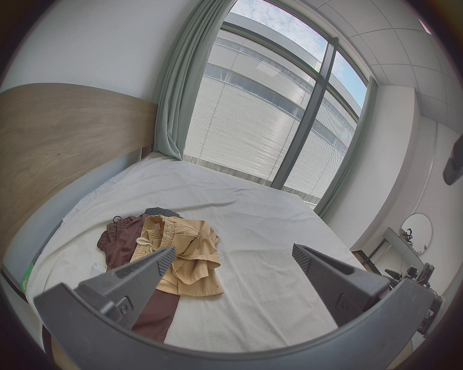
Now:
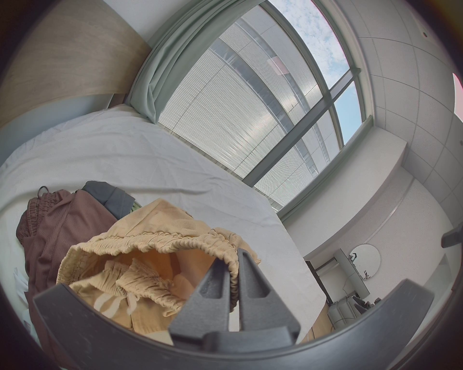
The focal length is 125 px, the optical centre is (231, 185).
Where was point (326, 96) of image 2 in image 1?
[319, 79]
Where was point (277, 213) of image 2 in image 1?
[315, 207]
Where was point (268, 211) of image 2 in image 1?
[299, 207]
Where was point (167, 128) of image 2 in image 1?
[195, 157]
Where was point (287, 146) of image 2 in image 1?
[301, 138]
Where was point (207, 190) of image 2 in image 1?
[234, 200]
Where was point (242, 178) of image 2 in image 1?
[272, 182]
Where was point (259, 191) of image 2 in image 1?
[292, 190]
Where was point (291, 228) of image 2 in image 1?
[334, 219]
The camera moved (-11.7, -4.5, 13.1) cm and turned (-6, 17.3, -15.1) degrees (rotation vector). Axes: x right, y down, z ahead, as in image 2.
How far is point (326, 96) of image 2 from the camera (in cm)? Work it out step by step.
In image 1: (319, 79)
Lens distortion: too large to triangulate
Depth: about 120.1 cm
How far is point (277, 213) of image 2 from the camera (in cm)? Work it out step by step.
In image 1: (315, 207)
Lens distortion: too large to triangulate
Depth: about 212.9 cm
